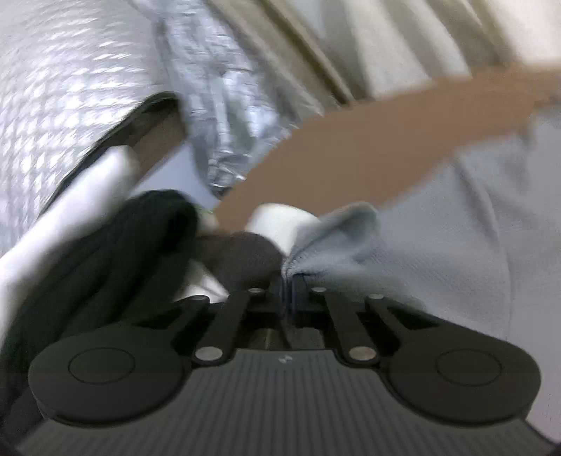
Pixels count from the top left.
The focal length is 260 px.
<question>What's the camera's distance to the black cloth seen at [116, 253]? Tell me briefly.</question>
<answer>Around 13.8 cm.</answer>
<question>What's the camera's distance to the surface at [141, 273]? Tell me briefly.</question>
<answer>Around 14.6 cm.</answer>
<question>What's the camera's distance to the surface at [470, 345]? Tell me briefly.</question>
<answer>Around 5.5 cm.</answer>
<question>What's the camera's distance to the surface at [180, 168]? Tell me briefly.</question>
<answer>Around 86.6 cm.</answer>
<question>What's the camera's distance to the surface at [308, 298]? Tell me briefly.</question>
<answer>Around 10.4 cm.</answer>
<question>What's the camera's distance to the surface at [113, 78]? Tell me briefly.</question>
<answer>Around 55.6 cm.</answer>
<question>Which of these two is further from the camera: the surface at [333, 171], the surface at [87, 148]? Tell me briefly.</question>
<answer>The surface at [87, 148] is farther.</answer>
<question>how far is it the black cloth seen at [116, 253] to the surface at [308, 298]
Tell me briefly.</question>
<answer>roughly 12.0 cm</answer>
